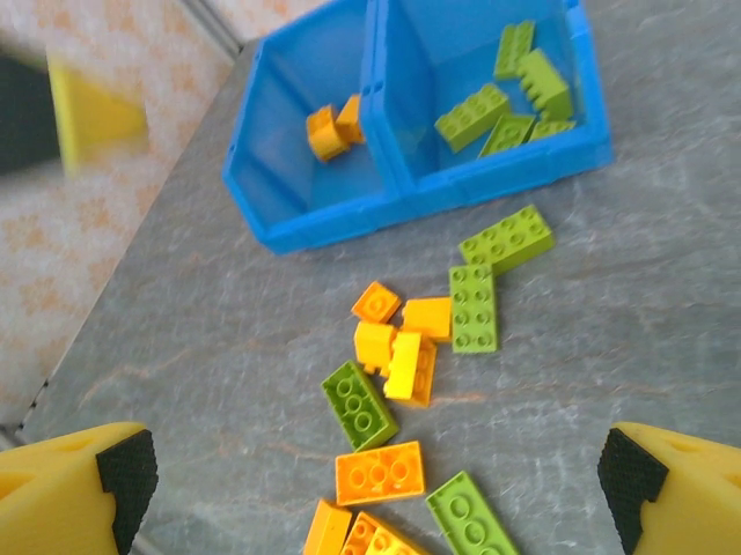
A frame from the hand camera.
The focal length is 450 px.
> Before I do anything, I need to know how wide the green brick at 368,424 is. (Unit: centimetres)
3.6 centimetres
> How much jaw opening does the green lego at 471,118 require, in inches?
1.4 inches
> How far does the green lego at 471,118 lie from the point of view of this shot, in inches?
16.2 inches
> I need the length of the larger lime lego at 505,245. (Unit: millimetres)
61 millimetres
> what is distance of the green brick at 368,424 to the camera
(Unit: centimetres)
32.2 centimetres
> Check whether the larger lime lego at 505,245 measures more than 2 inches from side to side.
no
